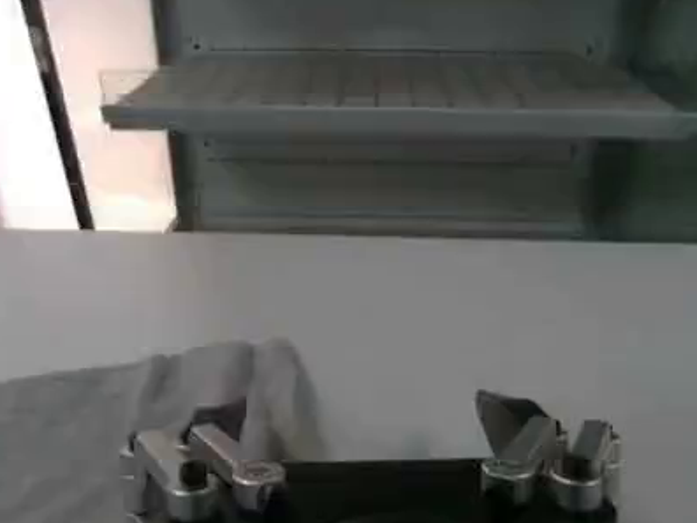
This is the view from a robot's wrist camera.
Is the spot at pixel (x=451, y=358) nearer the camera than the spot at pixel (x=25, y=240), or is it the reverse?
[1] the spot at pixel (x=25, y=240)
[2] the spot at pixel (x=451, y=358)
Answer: [2] the spot at pixel (x=451, y=358)
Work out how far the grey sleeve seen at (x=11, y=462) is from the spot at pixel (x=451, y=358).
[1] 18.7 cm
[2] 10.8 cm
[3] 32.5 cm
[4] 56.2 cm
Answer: [1] 18.7 cm
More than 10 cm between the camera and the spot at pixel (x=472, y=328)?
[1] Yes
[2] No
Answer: [1] Yes
